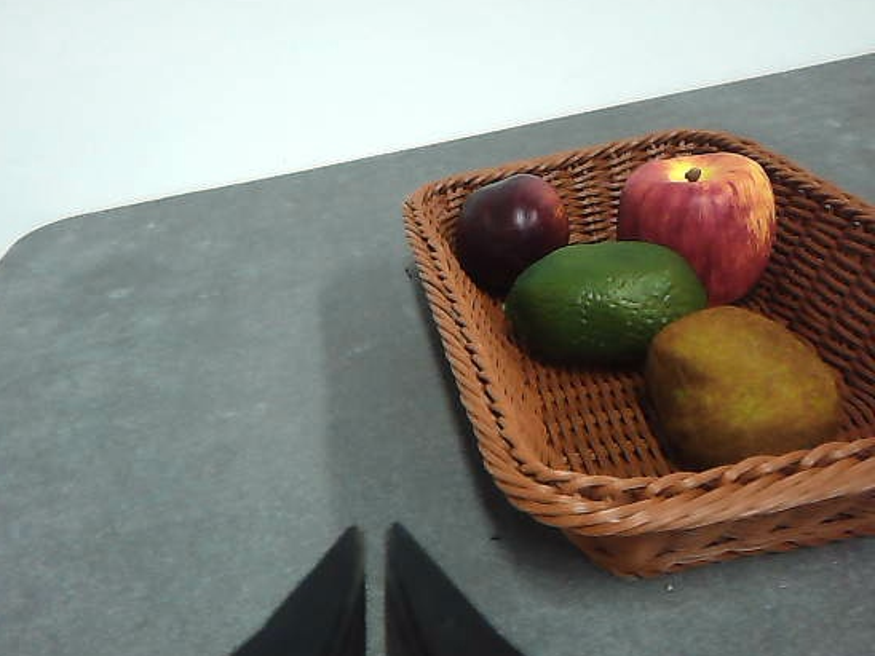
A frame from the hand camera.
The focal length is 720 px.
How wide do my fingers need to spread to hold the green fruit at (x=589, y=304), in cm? Around 5.4 centimetres.
